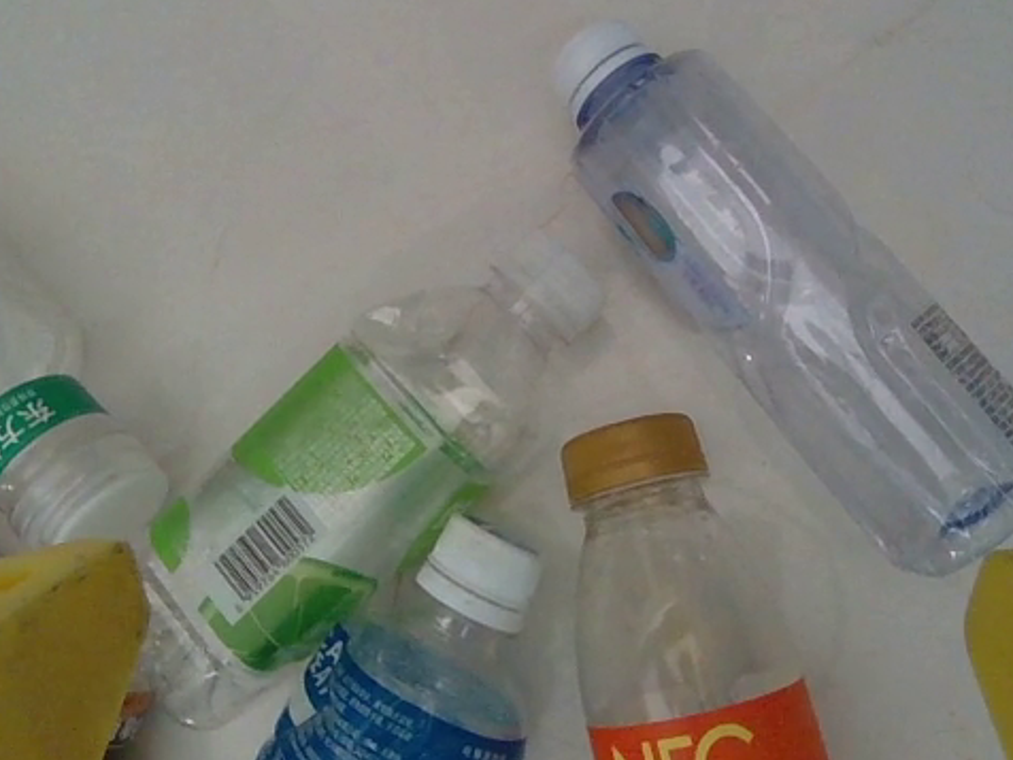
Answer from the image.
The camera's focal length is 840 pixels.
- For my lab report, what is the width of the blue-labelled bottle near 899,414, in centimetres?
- Approximately 5 cm.
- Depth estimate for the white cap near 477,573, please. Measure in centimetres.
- Approximately 22 cm.
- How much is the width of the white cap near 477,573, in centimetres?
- Approximately 3 cm.
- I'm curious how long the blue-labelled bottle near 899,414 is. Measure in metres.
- Approximately 0.18 m.
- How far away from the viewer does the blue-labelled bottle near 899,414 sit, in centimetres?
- Approximately 21 cm.
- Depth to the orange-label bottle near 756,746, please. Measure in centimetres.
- Approximately 19 cm.
